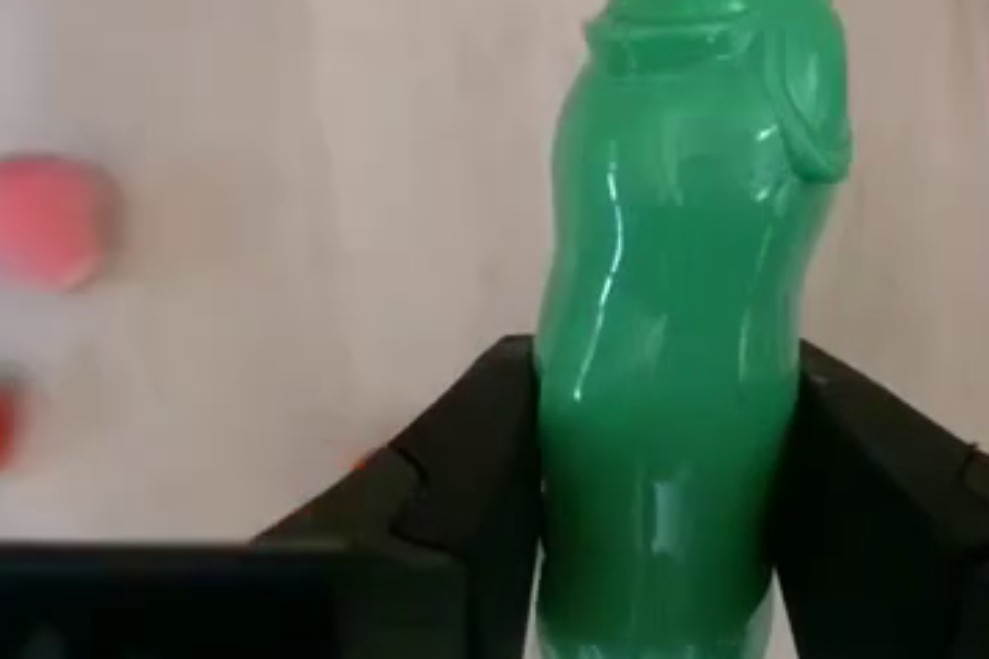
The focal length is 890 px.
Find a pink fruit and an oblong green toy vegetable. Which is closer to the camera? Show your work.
Pink fruit: pixel (31, 212), depth ≈ 19.0 cm
Oblong green toy vegetable: pixel (701, 144), depth ≈ 7.4 cm
Compare the depths: 7.4 < 19.0
Closer: oblong green toy vegetable
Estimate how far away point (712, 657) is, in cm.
8.3
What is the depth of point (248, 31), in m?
0.205
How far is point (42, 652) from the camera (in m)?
0.035
